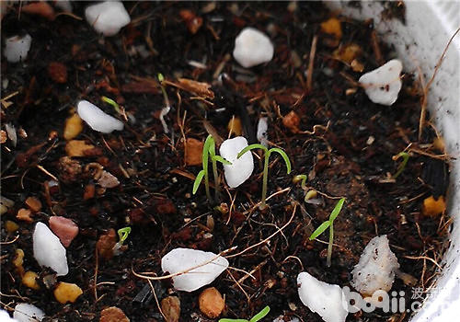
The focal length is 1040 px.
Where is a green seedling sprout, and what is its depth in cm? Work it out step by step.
Position in the image: (330, 226)
Edges: (327, 266), (341, 198)
Span in the image = √((341 − 327)² + (266 − 198)²) = 69 px
Real span ≈ 1.3 cm
Depth = focal length × real span ÷ span in the image = 1040 × 1.3 ÷ 69 = 19.6 cm
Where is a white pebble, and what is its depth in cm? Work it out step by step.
Position in the image: (189, 262)
Edges: (161, 267), (226, 268)
Span in the image = √((226 − 161)² + (268 − 267)²) = 65 px
Real span ≈ 1.2 cm
Depth = focal length × real span ÷ span in the image = 1040 × 1.2 ÷ 65 = 19.2 cm
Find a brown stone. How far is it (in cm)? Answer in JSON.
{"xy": [107, 244], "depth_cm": 19.6}
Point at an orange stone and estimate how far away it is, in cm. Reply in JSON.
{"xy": [211, 303], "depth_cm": 19.2}
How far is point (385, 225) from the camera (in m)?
0.200
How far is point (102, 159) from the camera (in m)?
0.201
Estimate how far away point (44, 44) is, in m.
0.215
